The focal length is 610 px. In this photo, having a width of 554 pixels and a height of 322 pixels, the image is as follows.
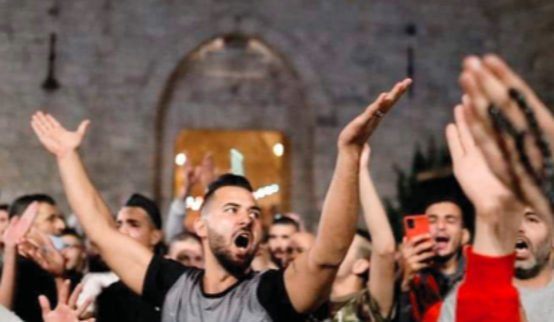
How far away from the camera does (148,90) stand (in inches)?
468

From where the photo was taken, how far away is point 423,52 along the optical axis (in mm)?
12668

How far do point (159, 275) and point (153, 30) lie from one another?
10.2 m

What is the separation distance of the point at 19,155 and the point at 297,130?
5433 millimetres

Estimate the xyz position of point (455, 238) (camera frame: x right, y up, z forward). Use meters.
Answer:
(1.07, -0.46, 3.71)

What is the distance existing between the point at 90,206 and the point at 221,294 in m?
0.78

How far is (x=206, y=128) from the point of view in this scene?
12.4 meters

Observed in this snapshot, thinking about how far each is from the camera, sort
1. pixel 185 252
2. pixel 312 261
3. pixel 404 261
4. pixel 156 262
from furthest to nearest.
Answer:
1. pixel 185 252
2. pixel 404 261
3. pixel 156 262
4. pixel 312 261

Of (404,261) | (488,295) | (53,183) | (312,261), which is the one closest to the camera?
(488,295)

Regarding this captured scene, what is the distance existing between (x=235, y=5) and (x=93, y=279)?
9459mm

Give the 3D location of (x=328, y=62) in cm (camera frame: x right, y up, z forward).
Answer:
(103, 199, 1241)

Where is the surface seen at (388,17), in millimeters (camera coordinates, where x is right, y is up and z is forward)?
(2273, 2922, 12652)

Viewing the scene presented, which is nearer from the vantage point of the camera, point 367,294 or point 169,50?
point 367,294

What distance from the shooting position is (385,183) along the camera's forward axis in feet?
40.1

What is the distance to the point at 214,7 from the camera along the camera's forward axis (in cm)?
1228

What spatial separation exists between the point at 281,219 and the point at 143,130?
7.46 metres

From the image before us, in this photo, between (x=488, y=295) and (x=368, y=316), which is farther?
(x=368, y=316)

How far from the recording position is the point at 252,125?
41.2 feet

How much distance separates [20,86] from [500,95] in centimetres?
1174

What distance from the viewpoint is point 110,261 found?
263 cm

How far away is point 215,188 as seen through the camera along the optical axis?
259 centimetres

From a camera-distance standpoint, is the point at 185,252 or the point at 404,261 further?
the point at 185,252

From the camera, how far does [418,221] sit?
303 cm
